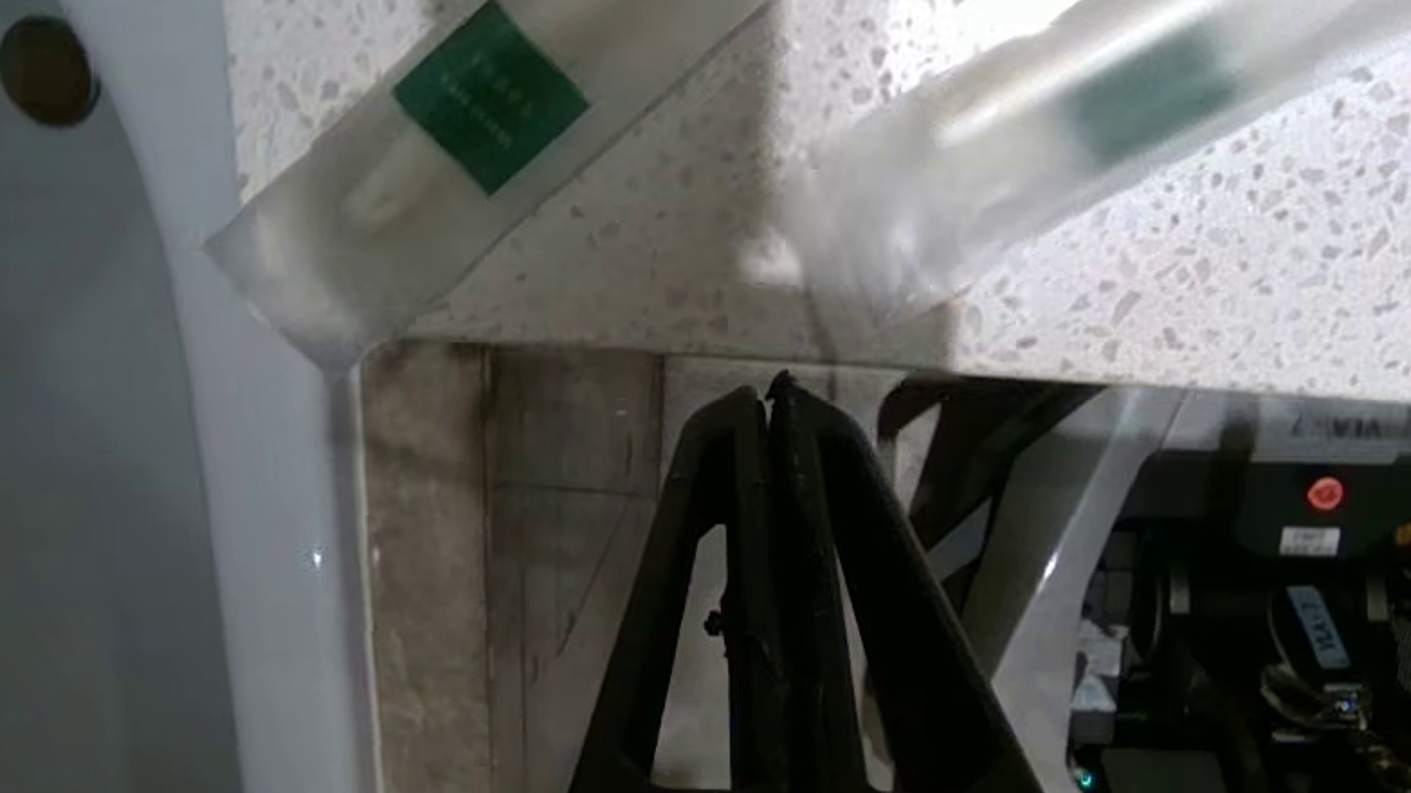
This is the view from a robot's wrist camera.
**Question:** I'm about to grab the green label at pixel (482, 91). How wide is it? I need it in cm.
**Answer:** 2.7 cm

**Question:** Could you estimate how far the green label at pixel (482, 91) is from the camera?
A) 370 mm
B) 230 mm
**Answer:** B) 230 mm

